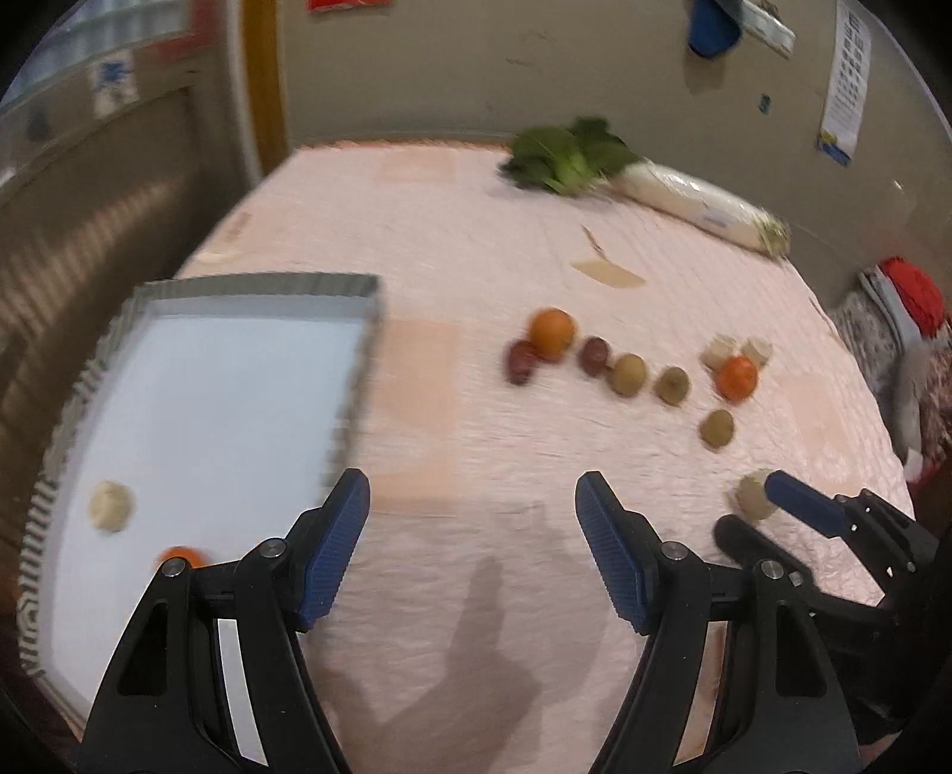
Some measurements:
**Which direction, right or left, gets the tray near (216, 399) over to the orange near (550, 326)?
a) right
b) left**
a)

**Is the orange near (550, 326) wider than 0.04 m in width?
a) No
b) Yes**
a)

